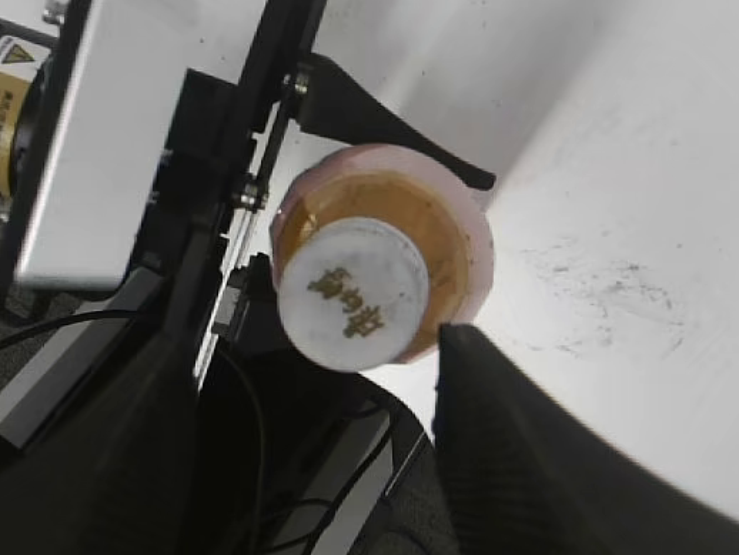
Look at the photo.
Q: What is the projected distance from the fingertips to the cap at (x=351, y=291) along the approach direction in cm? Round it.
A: 2
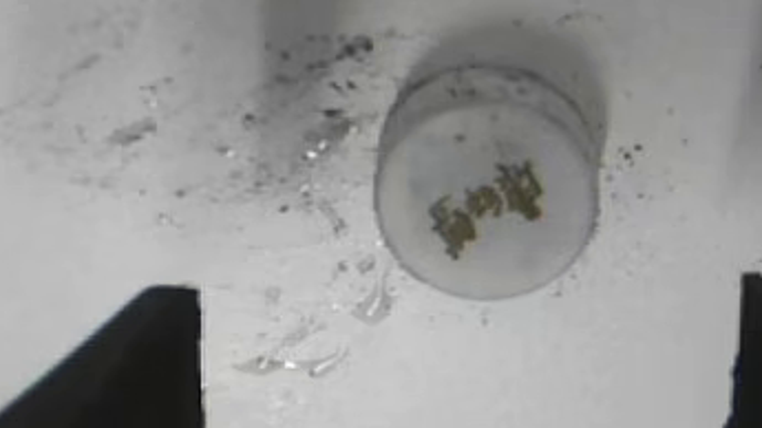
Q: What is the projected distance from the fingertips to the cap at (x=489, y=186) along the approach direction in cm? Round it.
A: 2
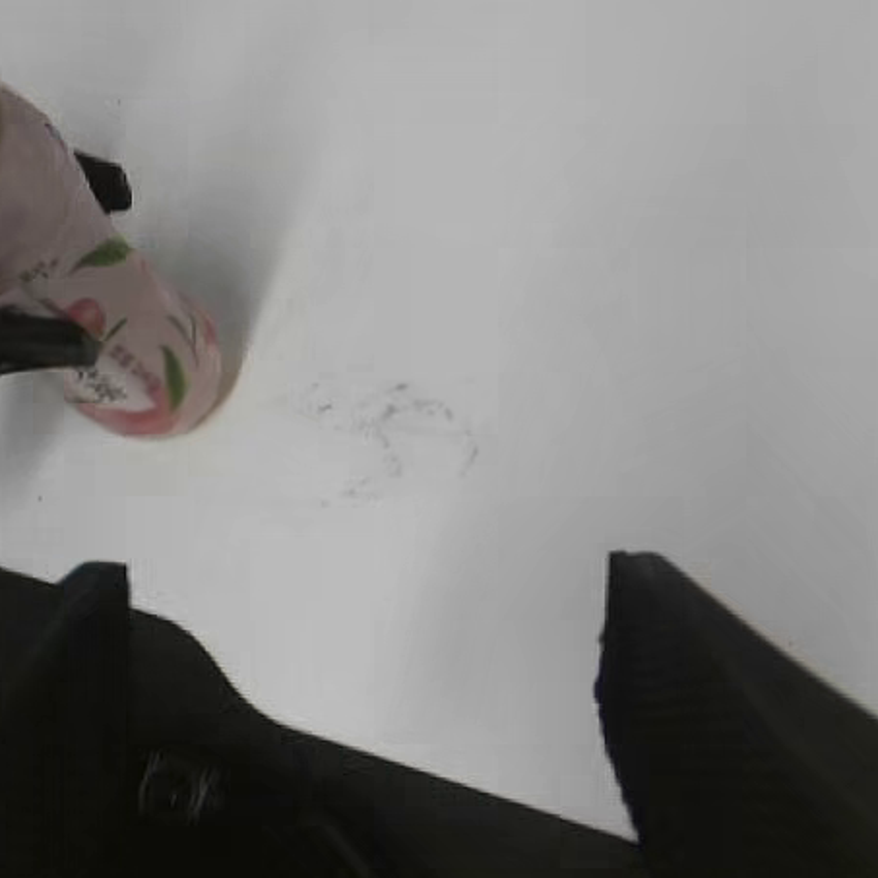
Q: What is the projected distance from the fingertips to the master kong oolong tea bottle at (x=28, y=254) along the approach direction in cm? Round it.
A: 17
